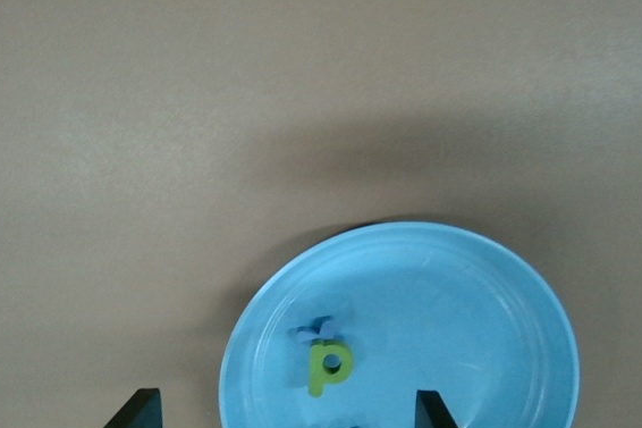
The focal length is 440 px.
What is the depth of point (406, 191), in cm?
24.5
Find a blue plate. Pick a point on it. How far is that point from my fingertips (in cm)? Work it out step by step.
Where the fingertips would meet: at (287, 415), depth: about 16.4 cm
Blue plate: at (439, 309), depth: about 25.6 cm
Ahead = object depth - fingertip depth = 25.6 - 16.4 = 9.2 cm
Right of the fingertips: about 8.3 cm
Down from the fingertips: about -2.7 cm
Straight-line distance = sqrt(ahead^2 + right^2 + down^2) = sqrt(9.2^2 + 8.3^2 + (-2.7)^2) = 12.7 cm
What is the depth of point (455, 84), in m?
0.234
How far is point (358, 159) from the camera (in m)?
0.241
